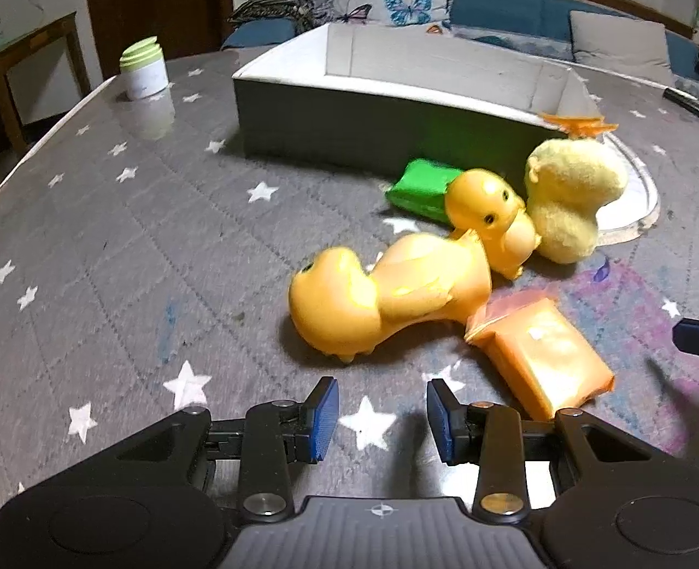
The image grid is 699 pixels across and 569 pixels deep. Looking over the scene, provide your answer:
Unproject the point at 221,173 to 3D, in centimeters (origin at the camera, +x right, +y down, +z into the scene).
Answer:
(-10.6, -9.0, 31.3)

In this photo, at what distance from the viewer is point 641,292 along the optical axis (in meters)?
0.219

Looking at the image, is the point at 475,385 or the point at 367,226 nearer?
the point at 475,385

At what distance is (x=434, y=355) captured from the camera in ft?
0.647

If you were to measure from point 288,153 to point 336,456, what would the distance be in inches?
9.50

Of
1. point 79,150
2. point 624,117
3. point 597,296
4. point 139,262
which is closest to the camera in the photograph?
point 597,296

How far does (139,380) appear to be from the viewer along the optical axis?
19.0cm

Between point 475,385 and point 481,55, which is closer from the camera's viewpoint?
point 475,385

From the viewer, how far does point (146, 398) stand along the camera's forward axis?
7.20 inches

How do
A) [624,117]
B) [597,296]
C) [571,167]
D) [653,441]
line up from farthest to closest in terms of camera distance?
1. [624,117]
2. [597,296]
3. [571,167]
4. [653,441]

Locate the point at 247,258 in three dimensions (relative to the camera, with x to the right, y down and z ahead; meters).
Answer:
(-0.063, -0.016, 0.246)

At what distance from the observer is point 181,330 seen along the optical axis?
0.210 meters

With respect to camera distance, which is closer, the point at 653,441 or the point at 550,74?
the point at 653,441

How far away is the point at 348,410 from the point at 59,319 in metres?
0.197

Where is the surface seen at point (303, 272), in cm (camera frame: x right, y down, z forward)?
(-2.1, -0.6, 18.4)

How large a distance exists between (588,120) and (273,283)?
0.213 m

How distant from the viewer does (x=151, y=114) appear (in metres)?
0.420

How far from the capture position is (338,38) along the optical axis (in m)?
0.399

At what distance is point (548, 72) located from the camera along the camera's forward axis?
346 millimetres

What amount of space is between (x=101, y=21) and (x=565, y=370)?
101.25 inches

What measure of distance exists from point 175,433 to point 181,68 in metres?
0.641

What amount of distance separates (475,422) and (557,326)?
9.9 cm

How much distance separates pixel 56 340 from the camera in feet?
0.676
